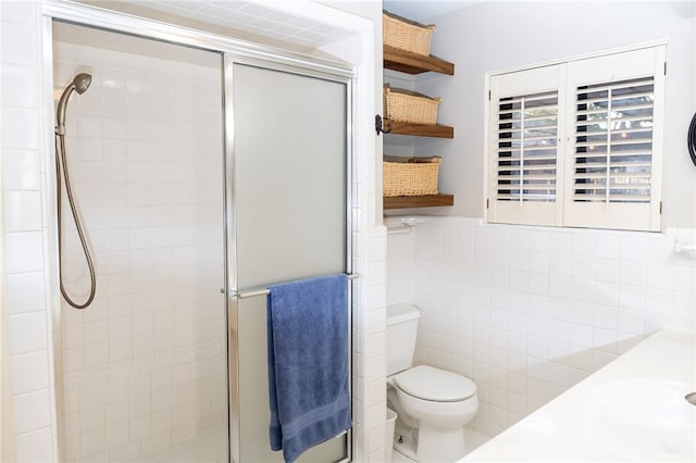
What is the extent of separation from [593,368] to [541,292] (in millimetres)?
428

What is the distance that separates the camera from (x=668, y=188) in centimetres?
218

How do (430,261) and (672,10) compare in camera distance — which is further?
(430,261)

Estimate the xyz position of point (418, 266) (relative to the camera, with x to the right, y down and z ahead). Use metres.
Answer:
(0.44, 0.22, 3.18)

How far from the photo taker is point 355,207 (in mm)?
2262

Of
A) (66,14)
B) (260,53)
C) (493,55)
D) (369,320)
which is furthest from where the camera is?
(493,55)

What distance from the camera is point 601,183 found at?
239cm

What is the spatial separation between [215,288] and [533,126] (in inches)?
74.9

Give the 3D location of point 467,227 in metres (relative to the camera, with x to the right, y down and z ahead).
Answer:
(0.68, -0.02, 2.93)

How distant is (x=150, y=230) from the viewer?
2.57 meters

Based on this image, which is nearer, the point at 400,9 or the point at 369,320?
the point at 369,320

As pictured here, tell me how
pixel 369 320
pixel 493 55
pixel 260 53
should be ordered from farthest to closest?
1. pixel 493 55
2. pixel 369 320
3. pixel 260 53

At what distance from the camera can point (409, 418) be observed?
8.87 ft

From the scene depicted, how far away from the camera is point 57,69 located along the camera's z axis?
2.24 meters

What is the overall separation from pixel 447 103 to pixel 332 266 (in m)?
1.35

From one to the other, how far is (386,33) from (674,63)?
4.27ft

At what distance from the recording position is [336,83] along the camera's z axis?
2.20m

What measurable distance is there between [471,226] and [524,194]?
0.36 metres

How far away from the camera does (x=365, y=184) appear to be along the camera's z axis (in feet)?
7.38

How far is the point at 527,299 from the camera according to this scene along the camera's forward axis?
8.79 ft

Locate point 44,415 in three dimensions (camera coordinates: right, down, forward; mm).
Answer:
(-868, 526, 1458)

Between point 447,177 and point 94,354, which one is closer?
point 94,354

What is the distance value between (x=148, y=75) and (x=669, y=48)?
2365mm
